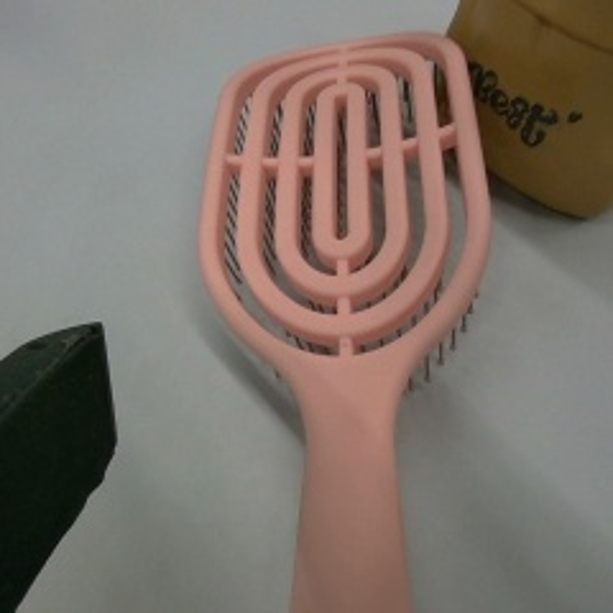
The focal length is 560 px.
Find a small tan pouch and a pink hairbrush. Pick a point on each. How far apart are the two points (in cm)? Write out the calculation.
Small tan pouch: at (604, 75), depth ≈ 13.2 cm
Pink hairbrush: at (343, 259), depth ≈ 13.4 cm
Difference in the image plane ≈ 7.7 cm
Depth difference = 13.4 − 13.2 = 0.2 cm
Total distance = √(difference in the image plane² + depth difference²) = √(7.7² + 0.2²) = 7.7 cm
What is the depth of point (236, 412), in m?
0.15
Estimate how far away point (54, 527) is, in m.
0.07
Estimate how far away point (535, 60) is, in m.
0.14
